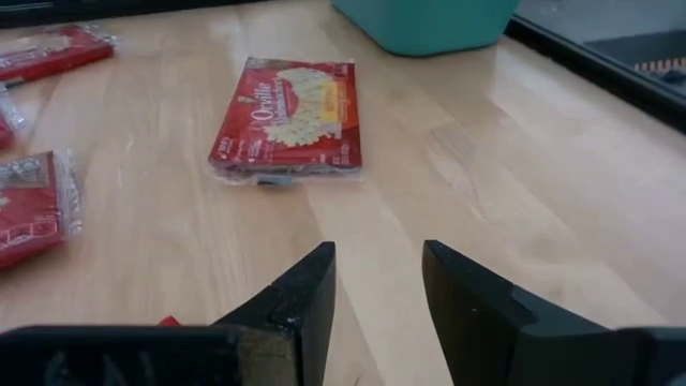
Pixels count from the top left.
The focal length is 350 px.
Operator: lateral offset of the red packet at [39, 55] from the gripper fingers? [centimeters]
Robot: Left: 32.1 centimeters.
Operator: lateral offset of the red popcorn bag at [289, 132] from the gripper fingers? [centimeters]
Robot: Left: 5.2 centimeters.
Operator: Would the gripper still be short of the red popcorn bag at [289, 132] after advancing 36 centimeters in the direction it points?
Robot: No.
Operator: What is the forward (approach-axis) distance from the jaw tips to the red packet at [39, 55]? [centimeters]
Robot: 27.8 centimeters.
